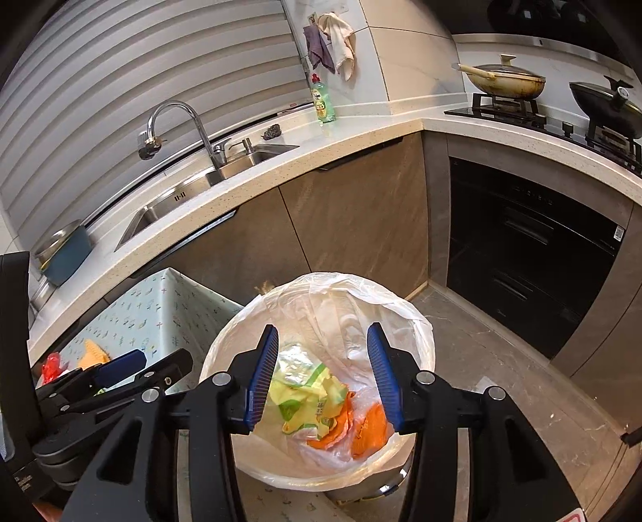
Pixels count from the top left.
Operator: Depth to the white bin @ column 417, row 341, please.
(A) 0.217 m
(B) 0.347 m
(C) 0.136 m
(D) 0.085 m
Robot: A
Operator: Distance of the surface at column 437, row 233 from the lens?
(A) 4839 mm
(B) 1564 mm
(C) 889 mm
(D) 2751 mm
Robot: C
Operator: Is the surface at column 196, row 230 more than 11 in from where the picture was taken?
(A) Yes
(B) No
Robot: A
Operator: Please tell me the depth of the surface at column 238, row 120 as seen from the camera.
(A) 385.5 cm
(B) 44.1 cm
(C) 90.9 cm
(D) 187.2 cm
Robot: C
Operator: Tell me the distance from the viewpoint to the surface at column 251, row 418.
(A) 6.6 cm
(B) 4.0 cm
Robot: A
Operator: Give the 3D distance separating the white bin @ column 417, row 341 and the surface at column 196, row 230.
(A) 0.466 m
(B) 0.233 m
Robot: A
